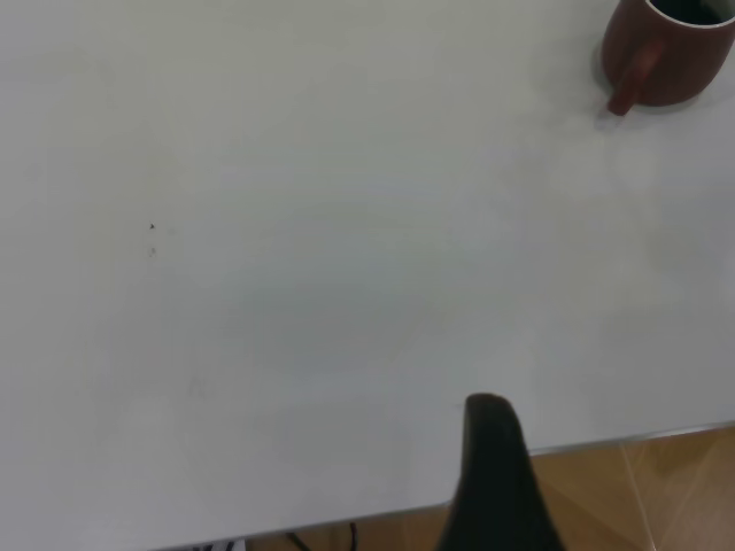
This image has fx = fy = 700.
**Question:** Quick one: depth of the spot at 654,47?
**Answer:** ~20.4 in.

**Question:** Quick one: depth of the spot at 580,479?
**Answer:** ~57.9 in.

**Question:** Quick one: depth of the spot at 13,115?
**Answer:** ~22.8 in.

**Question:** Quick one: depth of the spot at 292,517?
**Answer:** ~17.8 in.

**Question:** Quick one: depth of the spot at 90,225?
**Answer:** ~21.2 in.

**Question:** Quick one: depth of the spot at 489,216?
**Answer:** ~21.4 in.

